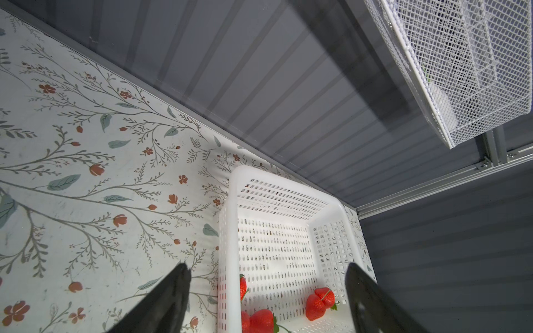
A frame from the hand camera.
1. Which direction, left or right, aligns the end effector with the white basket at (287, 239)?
right
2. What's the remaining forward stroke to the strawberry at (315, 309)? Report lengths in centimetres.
14.9
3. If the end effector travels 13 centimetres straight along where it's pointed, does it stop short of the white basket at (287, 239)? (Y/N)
Y.
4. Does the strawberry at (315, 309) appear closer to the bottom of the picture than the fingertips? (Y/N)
Y.
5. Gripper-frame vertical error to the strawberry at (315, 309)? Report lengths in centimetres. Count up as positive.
-31.7
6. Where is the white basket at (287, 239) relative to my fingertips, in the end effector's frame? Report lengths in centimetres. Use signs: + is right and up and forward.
+5.1, -25.8, +26.0
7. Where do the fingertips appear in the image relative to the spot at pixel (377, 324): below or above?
Above.
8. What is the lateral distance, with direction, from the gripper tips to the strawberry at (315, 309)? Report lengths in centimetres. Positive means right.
+9.8
